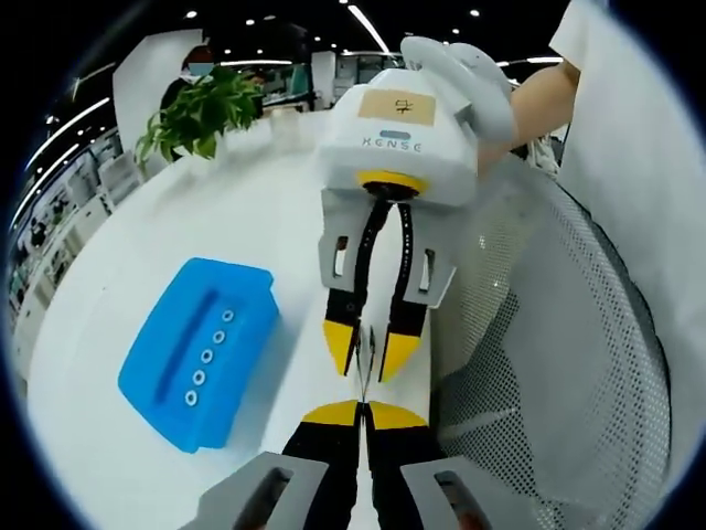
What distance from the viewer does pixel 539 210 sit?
0.573 ft

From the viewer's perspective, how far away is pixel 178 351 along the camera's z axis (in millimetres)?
183

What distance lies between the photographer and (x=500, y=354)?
0.173 metres

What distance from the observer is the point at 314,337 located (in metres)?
0.213

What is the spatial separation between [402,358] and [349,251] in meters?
0.078

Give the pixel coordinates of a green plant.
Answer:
[200,109]

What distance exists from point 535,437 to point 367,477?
126 mm

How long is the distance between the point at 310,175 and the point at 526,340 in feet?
1.585

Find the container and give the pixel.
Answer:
[164, 342]

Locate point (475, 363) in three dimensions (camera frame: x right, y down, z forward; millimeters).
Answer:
(105, 72, 194)

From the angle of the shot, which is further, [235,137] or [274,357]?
[235,137]

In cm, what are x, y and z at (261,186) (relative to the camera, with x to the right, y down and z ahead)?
(-22.0, -21.6, 42.6)

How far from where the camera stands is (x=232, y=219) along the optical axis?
1.134ft

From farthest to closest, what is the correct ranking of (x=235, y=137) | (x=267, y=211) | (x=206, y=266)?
(x=235, y=137) → (x=267, y=211) → (x=206, y=266)

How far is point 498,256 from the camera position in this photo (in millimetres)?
215

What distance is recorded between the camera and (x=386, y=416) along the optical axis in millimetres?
90

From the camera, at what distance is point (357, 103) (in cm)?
5.8

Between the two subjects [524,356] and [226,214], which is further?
[226,214]

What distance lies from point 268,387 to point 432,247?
173 mm
